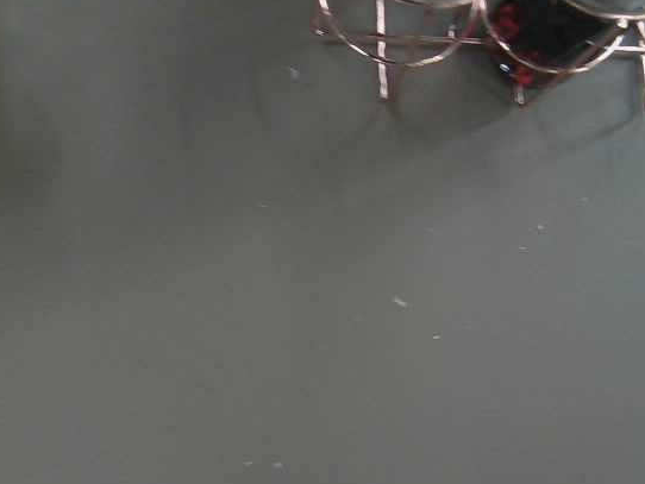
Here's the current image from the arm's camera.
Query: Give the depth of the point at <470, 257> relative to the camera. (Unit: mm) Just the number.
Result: 396
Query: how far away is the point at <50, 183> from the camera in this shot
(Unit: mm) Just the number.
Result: 394
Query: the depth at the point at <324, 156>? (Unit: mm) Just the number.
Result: 399
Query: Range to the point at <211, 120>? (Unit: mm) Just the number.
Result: 399
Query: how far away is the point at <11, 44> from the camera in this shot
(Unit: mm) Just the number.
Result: 400
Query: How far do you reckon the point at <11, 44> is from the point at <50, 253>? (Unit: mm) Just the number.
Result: 153
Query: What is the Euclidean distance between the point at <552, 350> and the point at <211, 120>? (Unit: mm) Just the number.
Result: 294
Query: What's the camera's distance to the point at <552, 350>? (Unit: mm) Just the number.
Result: 391
